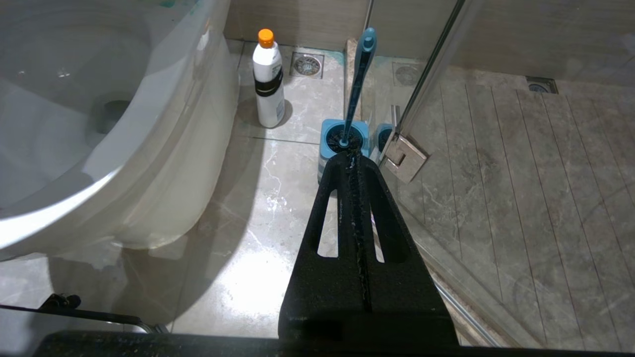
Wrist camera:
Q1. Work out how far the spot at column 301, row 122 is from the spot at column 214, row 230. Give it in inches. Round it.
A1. Somewhere around 15 in.

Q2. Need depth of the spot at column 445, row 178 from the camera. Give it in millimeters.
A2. The spot at column 445, row 178 sits about 485 mm away.

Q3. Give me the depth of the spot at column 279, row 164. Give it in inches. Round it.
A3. Approximately 33 in.

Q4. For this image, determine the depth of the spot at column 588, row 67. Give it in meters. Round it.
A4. It's about 0.28 m away.

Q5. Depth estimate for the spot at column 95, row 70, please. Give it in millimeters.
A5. It's 583 mm away.

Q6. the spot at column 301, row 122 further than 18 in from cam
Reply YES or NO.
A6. YES

